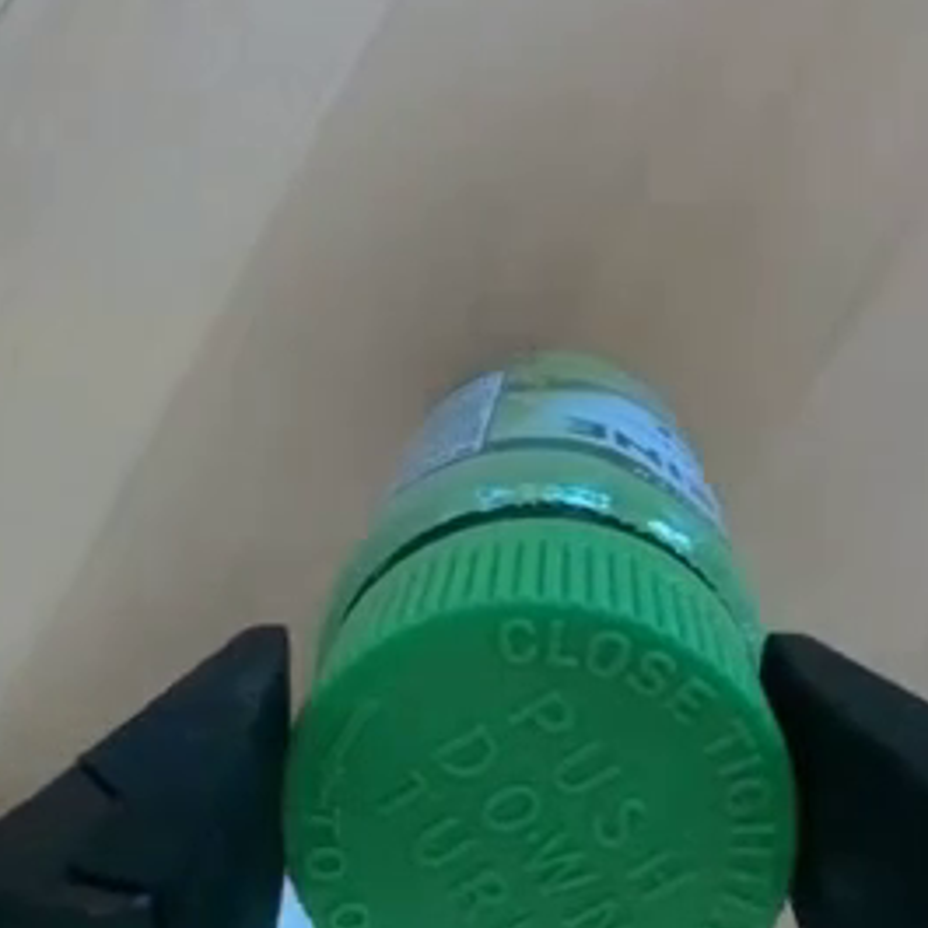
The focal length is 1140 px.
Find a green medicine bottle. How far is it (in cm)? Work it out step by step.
Pixel: (537, 569)
Edges: (306, 700), (765, 700)
Size in the image = 765 − 306 = 459 px
Physical size ≈ 3.7 cm
Depth = focal length × physical size / size in the image = 1140 × 3.7 / 459 = 9.2 cm
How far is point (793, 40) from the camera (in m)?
0.182
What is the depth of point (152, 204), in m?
0.193
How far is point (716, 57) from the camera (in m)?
0.183
